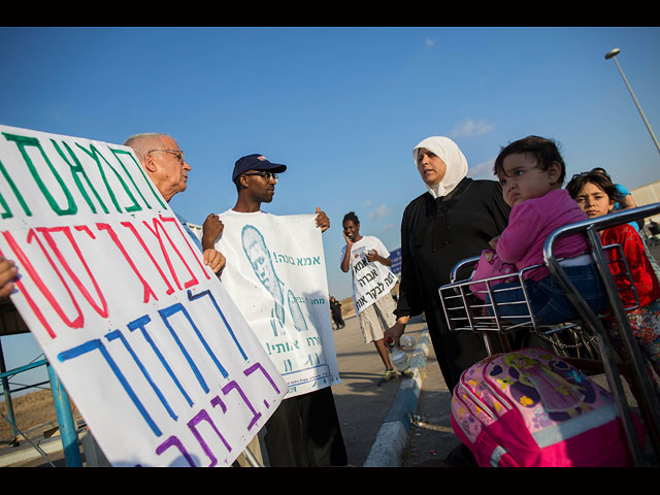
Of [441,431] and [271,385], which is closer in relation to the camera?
[271,385]

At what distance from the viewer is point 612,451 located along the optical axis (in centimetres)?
124

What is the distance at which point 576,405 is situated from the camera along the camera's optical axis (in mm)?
1291

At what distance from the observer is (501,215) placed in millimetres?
2283

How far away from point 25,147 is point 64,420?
125 cm

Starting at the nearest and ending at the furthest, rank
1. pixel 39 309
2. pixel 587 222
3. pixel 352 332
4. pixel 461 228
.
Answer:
pixel 39 309, pixel 587 222, pixel 461 228, pixel 352 332

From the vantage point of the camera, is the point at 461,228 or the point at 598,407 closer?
the point at 598,407

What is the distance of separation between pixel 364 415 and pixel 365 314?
5.40 ft

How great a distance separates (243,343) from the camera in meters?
1.64

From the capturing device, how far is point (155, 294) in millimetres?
1351

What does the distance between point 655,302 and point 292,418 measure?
2.19m

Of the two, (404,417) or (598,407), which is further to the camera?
(404,417)

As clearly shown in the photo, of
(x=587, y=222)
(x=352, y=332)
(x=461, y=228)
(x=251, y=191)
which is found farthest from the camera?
(x=352, y=332)

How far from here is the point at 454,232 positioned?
2.29 metres

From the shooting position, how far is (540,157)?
157 cm

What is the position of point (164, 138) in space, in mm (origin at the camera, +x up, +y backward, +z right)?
(657, -2316, -1000)

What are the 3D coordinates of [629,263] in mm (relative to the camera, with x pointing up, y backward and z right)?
(-86, -2072, 1619)

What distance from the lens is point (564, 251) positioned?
134 cm

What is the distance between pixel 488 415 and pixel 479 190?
1.38 m

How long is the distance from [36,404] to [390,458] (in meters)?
20.9

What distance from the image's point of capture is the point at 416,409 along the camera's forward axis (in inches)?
146

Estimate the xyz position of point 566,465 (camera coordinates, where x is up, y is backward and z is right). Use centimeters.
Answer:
(-71, -126, 78)

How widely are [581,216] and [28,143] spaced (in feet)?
6.46
